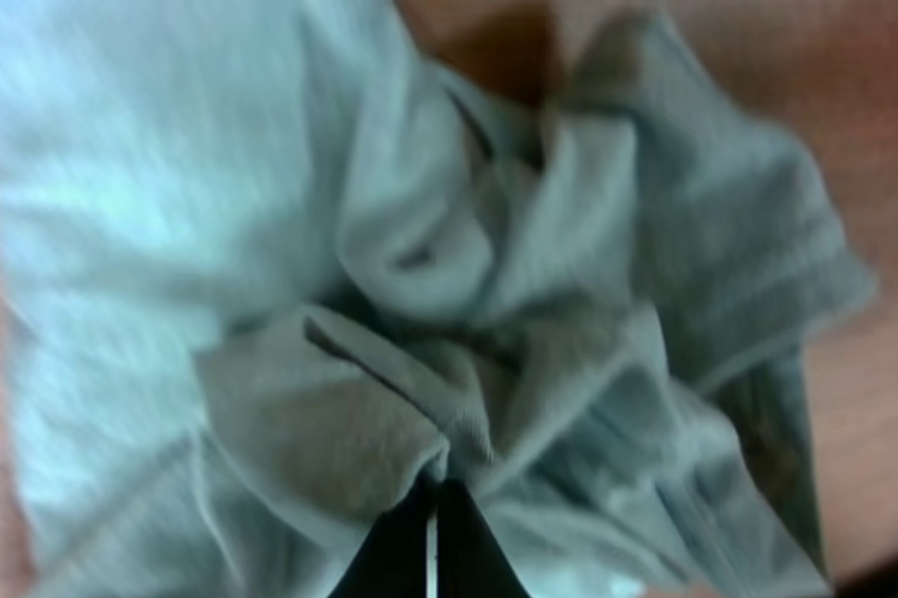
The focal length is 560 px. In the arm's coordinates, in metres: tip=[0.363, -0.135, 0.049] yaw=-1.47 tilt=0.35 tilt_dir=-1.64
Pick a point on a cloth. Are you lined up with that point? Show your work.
Cloth: pixel (370, 279)
Spot straight below the gripper: (363, 346)
Gap right in the image ≈ 0.000 m
Gap up in the image ≈ 0.024 m
Image right, in the arm's axes = (cos(yaw), sin(yaw)) = (cos(-1.47), sin(-1.47)) = (0.101, -0.995)
Image up, in the arm's axes = (-sin(yaw), cos(yaw)) = (0.995, 0.101)
Move = gap right × image right + gap up × image up = 0.000 × (0.101, -0.995) + 0.024 × (0.995, 0.101) = (0.024, 0.002) m
New position = tip + move = (0.363, -0.135) + (0.024, 0.002) = (0.387, -0.133) m
Length of the move = √(0.024² + 0.002²) = 0.024 m
Lined up (within 0.02 m)? 0.024 ≥ 0.02, so no
